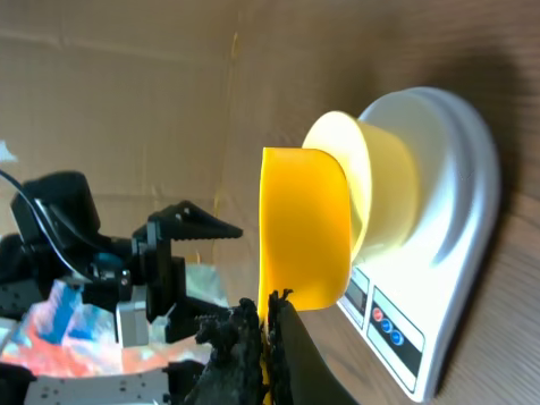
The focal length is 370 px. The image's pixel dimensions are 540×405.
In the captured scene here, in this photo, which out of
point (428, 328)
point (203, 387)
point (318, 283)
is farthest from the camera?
point (428, 328)

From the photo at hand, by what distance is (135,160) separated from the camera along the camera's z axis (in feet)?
3.281

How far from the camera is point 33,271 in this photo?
364 millimetres

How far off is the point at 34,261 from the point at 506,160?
419 mm

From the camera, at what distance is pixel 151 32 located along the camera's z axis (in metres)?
0.911

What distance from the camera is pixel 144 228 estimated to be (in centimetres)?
36.4

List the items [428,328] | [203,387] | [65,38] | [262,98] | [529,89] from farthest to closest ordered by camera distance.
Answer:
[65,38], [262,98], [428,328], [529,89], [203,387]

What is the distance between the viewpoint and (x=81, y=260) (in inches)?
14.71

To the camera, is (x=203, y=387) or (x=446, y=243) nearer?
(x=203, y=387)

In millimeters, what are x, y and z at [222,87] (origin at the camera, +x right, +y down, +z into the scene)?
(-129, -313, 998)

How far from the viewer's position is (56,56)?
872mm

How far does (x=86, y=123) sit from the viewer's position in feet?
3.069

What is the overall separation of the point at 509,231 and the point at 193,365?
0.524 meters

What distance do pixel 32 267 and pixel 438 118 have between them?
39.2 centimetres

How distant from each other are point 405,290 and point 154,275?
0.231 meters

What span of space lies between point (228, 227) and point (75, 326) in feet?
3.237

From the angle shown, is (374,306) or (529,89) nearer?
(529,89)

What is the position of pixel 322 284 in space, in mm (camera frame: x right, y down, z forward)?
(17, 26, 119)

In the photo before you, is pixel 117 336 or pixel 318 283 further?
pixel 117 336

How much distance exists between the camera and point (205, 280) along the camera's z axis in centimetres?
113.6

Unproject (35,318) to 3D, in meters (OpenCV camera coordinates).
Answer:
(-0.698, 0.345, 1.058)

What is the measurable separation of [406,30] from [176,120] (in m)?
0.770

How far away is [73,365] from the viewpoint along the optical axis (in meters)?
1.139
